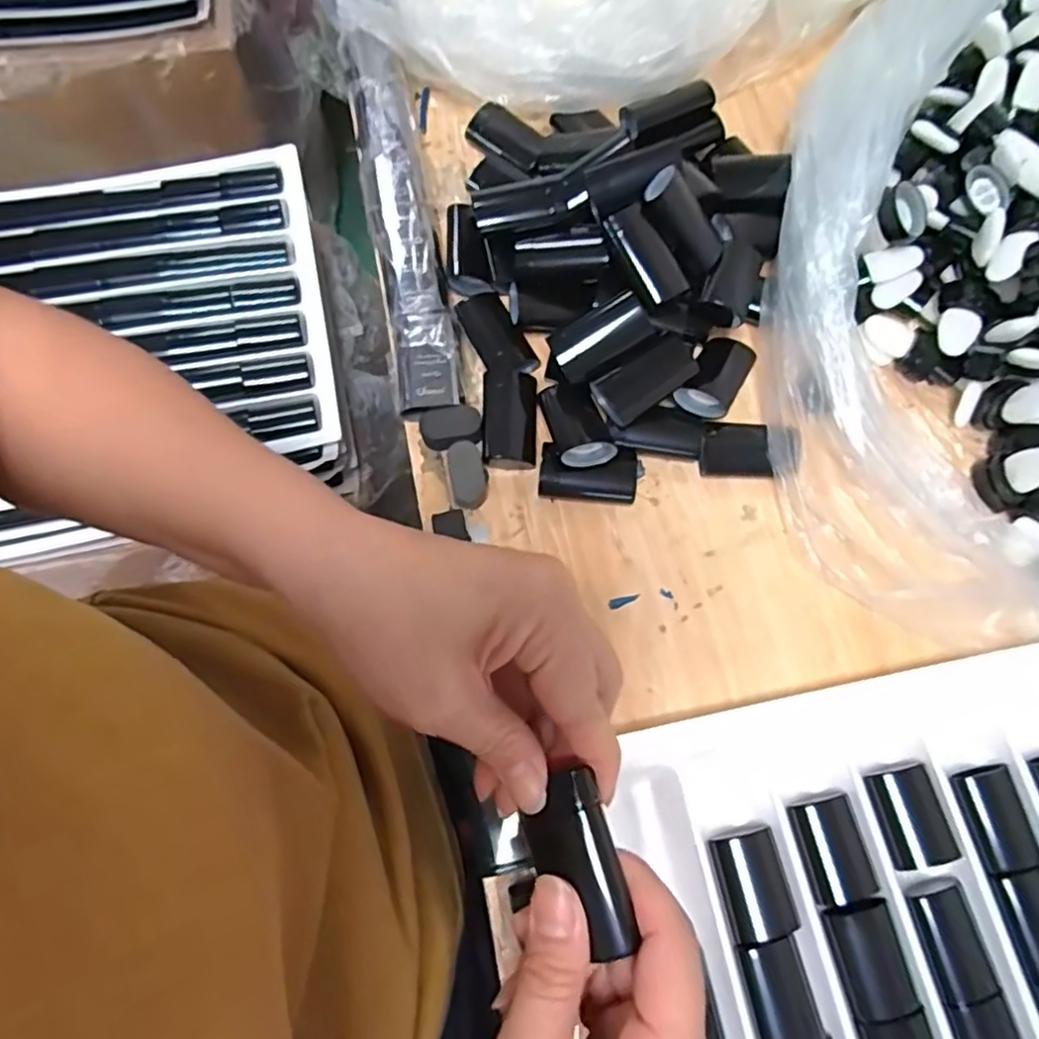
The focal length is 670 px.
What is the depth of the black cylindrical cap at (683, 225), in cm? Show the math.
Edges: (653, 178), (711, 272)
Actual size: about 6.7 cm
Size in the image = sqrt((711 - 653)^2 + (272 - 178)^2) = 110 px
Distance = focal length * actual size / size in the image = 670 * 6.7 / 110 = 40.8 cm
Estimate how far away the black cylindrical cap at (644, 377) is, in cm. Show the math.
Edges: (598, 410), (692, 349)
Actual size: about 6.7 cm
Size in the image = sqrt((692 - 598)^2 + (410 - 349)^2) = 112 px
Distance = focal length * actual size / size in the image = 670 * 6.7 / 112 = 40.1 cm
